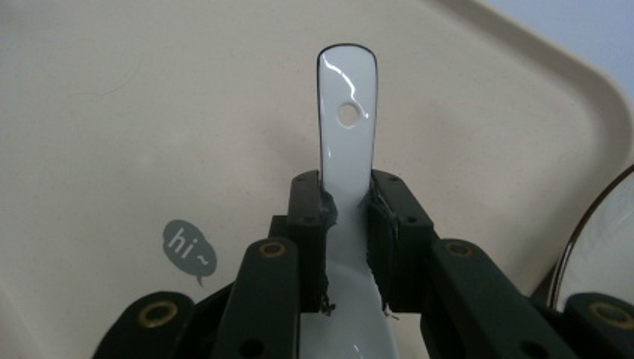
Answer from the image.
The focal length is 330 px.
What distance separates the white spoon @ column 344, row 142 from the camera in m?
0.091
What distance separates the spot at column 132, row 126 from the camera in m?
0.171
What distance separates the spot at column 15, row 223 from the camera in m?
0.162
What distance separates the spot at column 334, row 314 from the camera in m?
0.094
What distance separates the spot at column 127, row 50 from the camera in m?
0.185
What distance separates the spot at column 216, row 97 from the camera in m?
0.170
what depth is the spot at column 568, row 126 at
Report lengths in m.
0.148
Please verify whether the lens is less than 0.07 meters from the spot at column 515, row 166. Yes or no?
no
